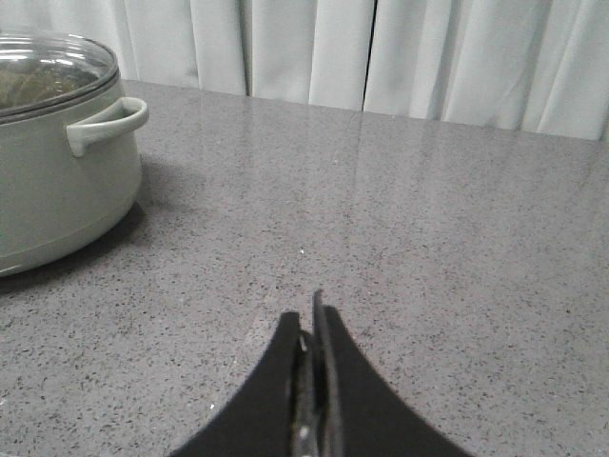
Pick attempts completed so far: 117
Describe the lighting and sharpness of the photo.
The scene is evenly lit, with soft light and the speckled surface fairly clear.
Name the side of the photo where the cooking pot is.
The left side
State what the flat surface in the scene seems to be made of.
It looks like speckled grey stone, such as granite.
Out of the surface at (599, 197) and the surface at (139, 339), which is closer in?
The surface at (139, 339)
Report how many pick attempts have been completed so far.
117 pick attempts
